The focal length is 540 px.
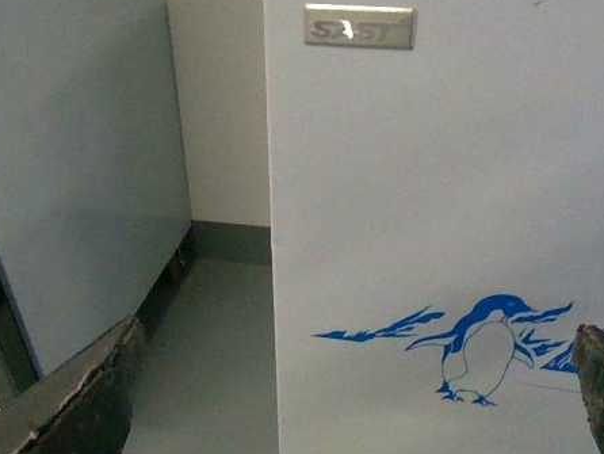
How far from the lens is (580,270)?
39.7cm

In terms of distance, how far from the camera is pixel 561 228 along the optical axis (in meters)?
0.38

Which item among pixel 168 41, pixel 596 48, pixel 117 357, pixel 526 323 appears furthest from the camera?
pixel 168 41

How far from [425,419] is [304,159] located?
0.923ft

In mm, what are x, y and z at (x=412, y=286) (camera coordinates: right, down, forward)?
(89, 48, 435)

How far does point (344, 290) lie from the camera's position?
0.45 meters

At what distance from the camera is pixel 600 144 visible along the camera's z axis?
348 millimetres

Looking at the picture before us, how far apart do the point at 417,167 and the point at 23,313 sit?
20.74 inches

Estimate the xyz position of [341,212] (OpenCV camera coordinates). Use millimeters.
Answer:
(31, -11, 416)

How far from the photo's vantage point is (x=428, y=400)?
495 mm

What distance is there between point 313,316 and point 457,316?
4.79 inches

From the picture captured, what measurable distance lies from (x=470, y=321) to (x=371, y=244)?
0.350 feet

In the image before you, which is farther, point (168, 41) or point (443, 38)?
point (168, 41)

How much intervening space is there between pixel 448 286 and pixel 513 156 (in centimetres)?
11.8

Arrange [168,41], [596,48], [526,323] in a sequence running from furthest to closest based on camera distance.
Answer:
[168,41] → [526,323] → [596,48]

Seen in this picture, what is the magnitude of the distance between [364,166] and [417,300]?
125mm

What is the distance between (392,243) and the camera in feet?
1.38

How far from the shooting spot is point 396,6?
1.068 feet

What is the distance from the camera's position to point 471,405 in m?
0.49

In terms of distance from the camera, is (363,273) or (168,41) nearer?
(363,273)

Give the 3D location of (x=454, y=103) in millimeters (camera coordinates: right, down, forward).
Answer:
(100, -81, 352)

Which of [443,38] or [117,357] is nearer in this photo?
[117,357]

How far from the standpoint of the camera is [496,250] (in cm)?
40.3
